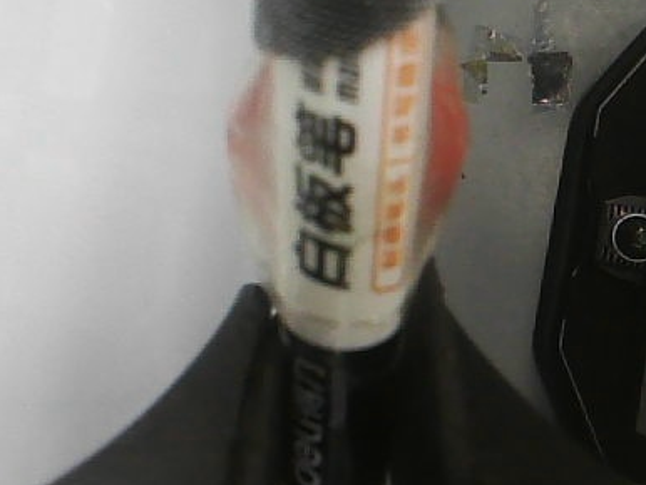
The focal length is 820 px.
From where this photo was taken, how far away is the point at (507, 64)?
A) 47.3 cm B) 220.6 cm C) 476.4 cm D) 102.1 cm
D

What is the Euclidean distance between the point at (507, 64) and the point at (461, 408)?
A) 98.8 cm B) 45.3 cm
A

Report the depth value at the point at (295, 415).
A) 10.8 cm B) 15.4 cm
A

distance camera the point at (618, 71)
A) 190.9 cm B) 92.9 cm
B

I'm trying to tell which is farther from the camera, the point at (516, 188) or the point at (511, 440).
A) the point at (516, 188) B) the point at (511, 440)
A

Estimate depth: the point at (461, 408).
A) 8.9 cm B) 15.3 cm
A

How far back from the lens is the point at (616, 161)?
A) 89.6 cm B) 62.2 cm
A

